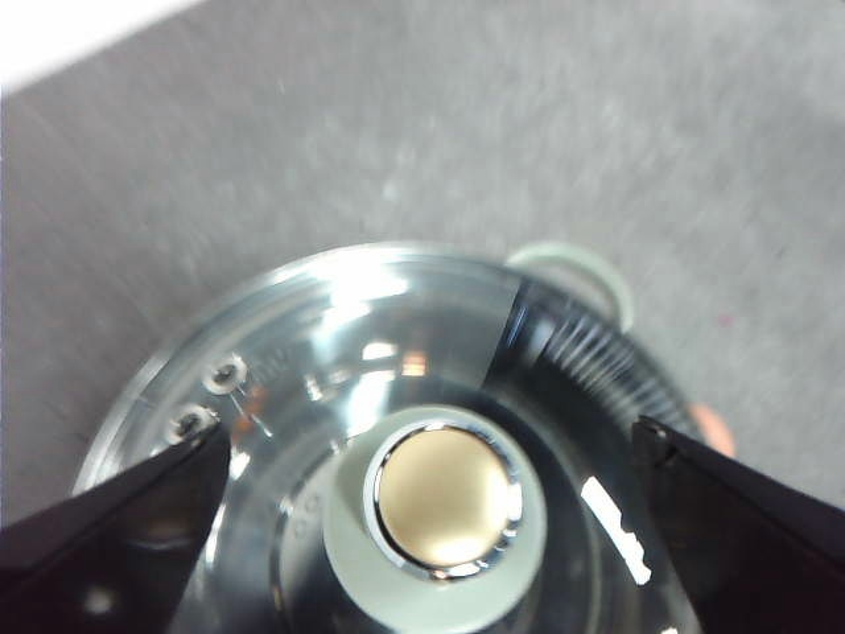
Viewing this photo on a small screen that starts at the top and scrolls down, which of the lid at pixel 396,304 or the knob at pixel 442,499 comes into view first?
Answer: the lid
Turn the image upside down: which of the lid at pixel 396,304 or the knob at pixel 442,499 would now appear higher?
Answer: the knob
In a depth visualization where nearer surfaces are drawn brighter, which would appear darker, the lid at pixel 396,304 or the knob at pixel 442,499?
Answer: the lid
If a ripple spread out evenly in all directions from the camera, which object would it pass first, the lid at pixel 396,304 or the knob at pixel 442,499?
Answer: the knob
